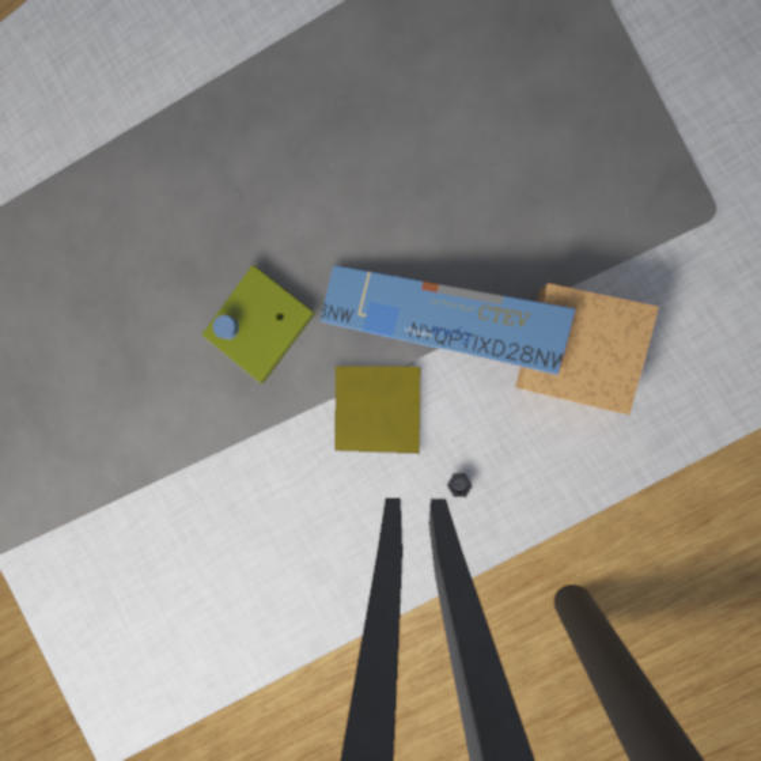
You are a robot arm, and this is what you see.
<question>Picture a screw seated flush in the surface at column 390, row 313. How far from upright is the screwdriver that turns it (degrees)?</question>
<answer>approx. 10 deg</answer>
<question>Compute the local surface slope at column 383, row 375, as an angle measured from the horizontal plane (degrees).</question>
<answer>approx. 0 deg</answer>
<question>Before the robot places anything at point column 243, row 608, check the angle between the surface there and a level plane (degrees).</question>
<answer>approx. 0 deg</answer>
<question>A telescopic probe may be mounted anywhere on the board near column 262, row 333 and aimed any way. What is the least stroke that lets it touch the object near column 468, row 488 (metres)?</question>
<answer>approx. 0.155 m</answer>
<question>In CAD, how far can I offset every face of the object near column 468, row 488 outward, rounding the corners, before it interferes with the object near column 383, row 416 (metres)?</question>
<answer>approx. 0.028 m</answer>
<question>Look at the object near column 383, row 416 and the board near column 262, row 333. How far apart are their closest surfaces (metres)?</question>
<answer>approx. 0.037 m</answer>
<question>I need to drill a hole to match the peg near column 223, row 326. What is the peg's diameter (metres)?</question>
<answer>approx. 0.017 m</answer>
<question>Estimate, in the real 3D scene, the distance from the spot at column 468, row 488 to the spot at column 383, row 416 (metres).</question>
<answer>approx. 0.080 m</answer>
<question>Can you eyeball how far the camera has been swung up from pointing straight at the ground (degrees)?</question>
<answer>approx. 8 deg</answer>
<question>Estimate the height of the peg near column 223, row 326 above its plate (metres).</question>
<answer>approx. 0.009 m</answer>
